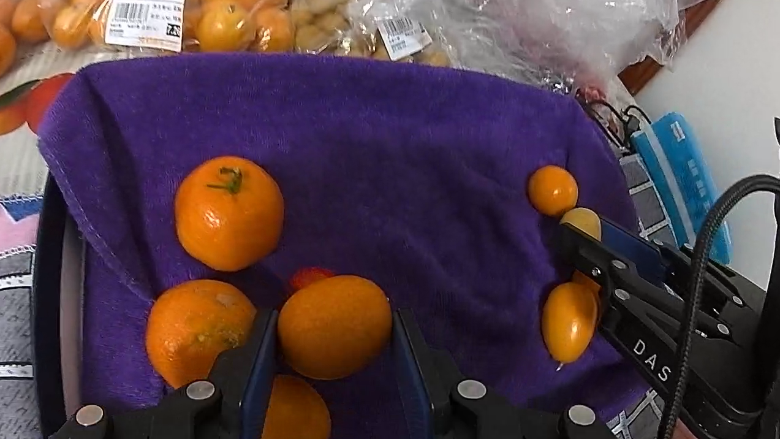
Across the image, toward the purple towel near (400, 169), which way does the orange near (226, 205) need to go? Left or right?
Right
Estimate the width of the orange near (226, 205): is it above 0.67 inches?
Yes
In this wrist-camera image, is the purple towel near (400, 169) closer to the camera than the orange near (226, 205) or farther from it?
Farther
